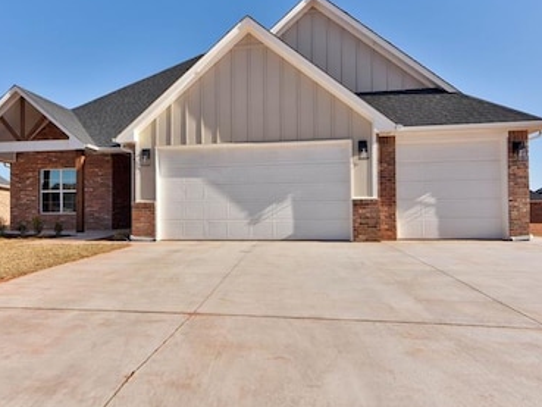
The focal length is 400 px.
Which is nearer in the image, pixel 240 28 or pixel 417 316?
pixel 417 316

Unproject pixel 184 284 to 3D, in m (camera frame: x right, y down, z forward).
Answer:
(-1.26, 1.16, 5.58)

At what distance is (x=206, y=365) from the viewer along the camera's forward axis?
2.86 metres

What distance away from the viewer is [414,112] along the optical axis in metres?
12.6

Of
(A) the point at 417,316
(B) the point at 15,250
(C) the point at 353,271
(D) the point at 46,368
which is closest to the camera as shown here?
(D) the point at 46,368

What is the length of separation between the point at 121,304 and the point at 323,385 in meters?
2.71

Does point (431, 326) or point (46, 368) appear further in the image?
point (431, 326)

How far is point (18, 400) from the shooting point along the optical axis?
2230mm

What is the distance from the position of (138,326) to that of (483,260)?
6.99 m

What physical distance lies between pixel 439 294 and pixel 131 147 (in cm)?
933

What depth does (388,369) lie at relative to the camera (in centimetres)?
294

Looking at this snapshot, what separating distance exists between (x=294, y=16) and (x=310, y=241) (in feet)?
27.6

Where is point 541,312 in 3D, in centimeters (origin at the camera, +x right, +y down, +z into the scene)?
(281, 116, 462)

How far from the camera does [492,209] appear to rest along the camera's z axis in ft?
39.9

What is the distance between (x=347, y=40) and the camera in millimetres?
14431

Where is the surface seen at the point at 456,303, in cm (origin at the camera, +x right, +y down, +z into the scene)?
(208, 115, 488)

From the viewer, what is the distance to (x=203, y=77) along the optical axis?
36.7 ft

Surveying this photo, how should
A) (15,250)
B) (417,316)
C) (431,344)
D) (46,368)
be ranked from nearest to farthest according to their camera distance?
(46,368) < (431,344) < (417,316) < (15,250)

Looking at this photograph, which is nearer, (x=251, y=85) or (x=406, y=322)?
(x=406, y=322)

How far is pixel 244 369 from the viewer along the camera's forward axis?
2827 millimetres

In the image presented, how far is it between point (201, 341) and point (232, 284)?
7.58 ft

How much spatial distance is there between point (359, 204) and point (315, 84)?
3468mm

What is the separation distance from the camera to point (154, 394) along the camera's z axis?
2.39 m
